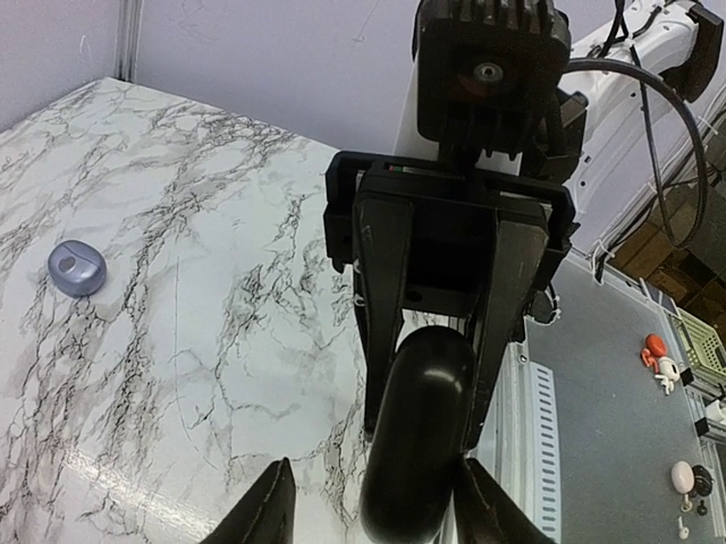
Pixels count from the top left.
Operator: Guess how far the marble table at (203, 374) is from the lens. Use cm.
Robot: about 28.7 centimetres
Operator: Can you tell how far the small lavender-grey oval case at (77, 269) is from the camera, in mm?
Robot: about 272 millimetres
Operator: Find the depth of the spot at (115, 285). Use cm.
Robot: about 30.5 centimetres
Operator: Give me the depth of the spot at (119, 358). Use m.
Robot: about 0.265 metres
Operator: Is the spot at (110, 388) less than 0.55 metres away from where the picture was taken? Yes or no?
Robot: yes
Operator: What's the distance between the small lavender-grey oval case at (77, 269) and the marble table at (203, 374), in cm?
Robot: about 15.1 centimetres
